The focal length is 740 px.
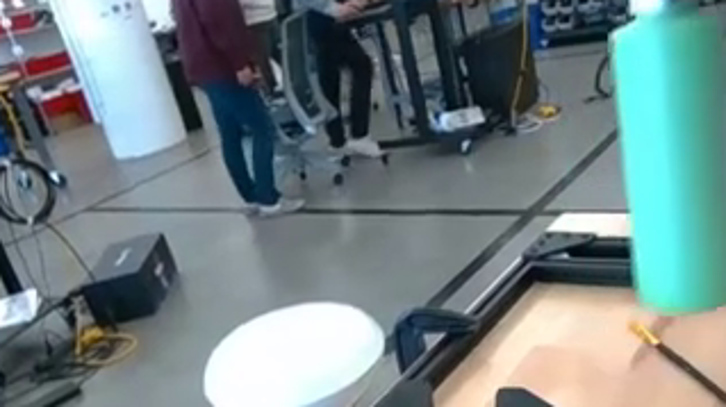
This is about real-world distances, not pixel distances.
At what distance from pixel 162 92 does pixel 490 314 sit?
5.377m

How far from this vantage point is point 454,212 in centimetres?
342.2

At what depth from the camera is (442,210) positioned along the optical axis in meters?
3.489

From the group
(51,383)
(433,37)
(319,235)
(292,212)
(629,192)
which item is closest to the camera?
(629,192)

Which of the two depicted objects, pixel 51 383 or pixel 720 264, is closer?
pixel 720 264

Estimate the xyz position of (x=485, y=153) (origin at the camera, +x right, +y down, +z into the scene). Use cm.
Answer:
(69.9, -27.6, 420.4)

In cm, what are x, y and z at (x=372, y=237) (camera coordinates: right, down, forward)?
(4.5, 16.2, 339.2)

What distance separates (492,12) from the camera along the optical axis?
4.977 meters

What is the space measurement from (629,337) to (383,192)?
337.7 cm

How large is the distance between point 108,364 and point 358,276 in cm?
103.4

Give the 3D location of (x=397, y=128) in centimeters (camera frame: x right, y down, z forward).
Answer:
(22.8, -47.7, 487.8)

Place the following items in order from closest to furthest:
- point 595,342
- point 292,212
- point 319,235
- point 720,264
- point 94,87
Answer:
point 720,264
point 595,342
point 319,235
point 292,212
point 94,87

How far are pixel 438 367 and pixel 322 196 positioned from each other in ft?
11.656

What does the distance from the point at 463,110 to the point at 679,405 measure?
4036 millimetres

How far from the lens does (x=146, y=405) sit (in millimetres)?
2446

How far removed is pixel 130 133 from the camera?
5677mm

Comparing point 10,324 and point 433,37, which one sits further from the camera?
point 433,37

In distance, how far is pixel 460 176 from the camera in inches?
153.89

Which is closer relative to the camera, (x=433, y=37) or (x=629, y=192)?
(x=629, y=192)

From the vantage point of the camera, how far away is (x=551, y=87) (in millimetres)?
5158

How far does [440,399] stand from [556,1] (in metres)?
5.539

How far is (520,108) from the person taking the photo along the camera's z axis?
15.022ft

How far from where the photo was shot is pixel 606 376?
0.563 m
